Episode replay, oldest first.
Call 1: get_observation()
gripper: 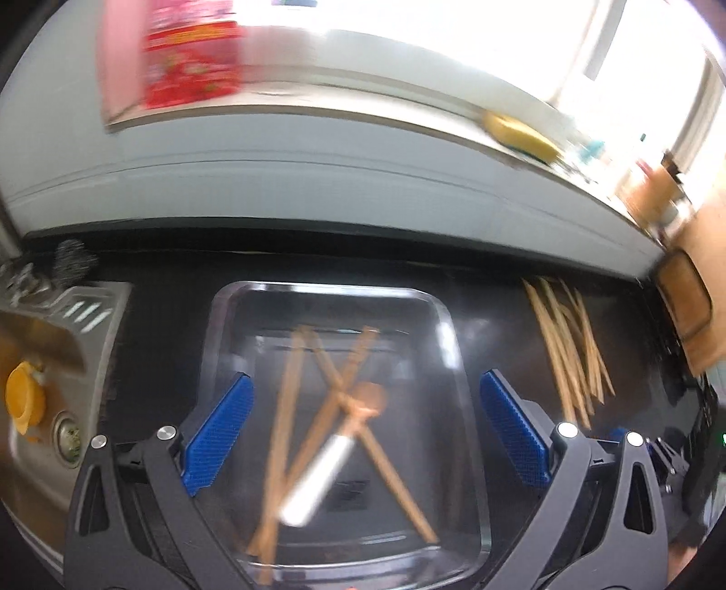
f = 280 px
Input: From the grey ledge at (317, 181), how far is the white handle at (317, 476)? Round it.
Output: roughly 27 cm
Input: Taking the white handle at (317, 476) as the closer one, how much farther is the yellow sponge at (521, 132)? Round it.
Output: Something like 4 cm.
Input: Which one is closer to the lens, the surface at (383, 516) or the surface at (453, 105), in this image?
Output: Closer: the surface at (383, 516)
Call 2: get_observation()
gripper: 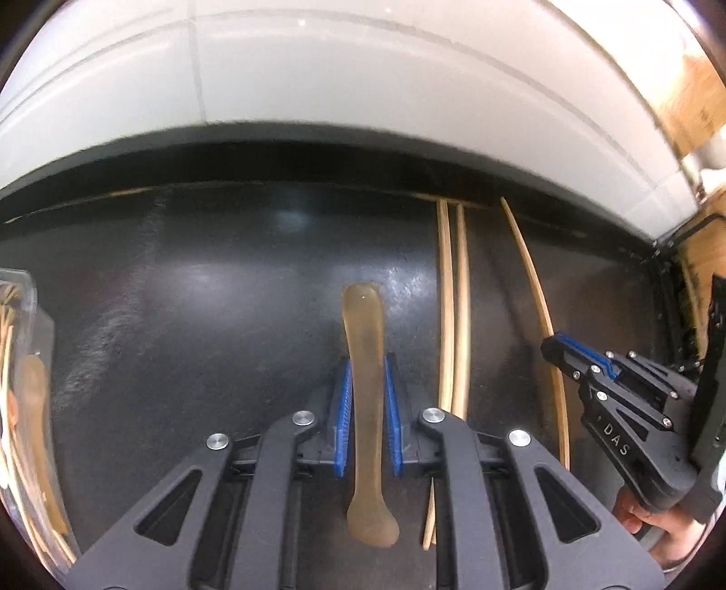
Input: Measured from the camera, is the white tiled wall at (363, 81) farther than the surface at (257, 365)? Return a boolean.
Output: False
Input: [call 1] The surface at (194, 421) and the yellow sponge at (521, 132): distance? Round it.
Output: Approximately 36 cm.
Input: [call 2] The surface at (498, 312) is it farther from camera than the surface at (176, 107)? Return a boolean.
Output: True
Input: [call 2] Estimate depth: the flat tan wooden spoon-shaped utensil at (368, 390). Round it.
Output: Roughly 12 cm from the viewpoint.
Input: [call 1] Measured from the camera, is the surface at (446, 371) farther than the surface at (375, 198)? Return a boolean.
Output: False
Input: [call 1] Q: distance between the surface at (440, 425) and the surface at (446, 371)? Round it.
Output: Close to 5 cm.
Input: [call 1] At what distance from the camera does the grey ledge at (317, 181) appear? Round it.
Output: Its depth is about 26 cm.
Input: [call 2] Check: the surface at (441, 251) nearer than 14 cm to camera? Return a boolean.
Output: False
